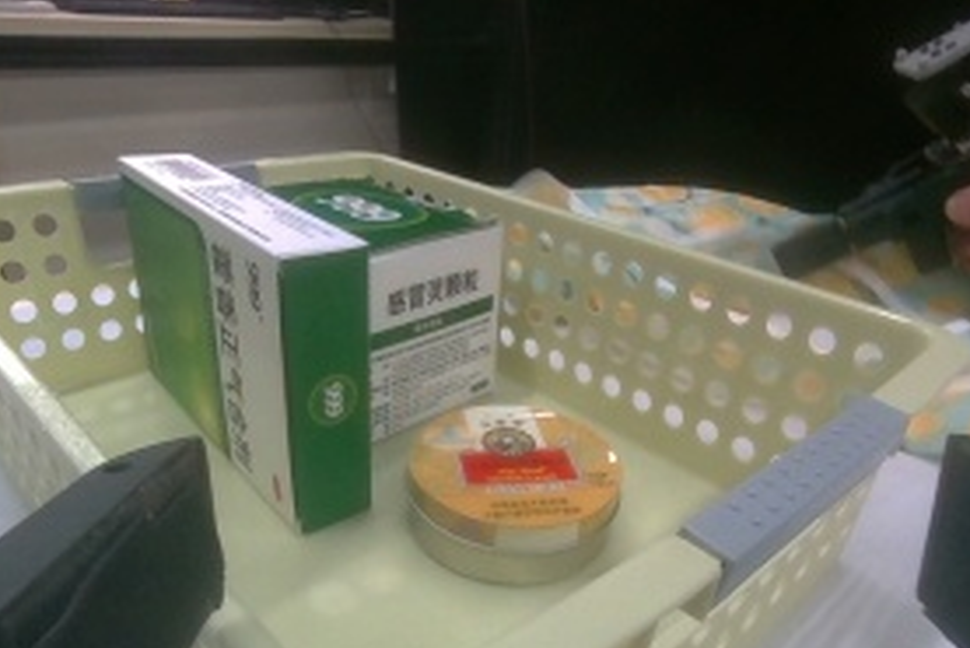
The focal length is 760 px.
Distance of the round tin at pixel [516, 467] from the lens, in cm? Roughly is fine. 25 cm
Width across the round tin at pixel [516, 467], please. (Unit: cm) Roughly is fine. 6 cm
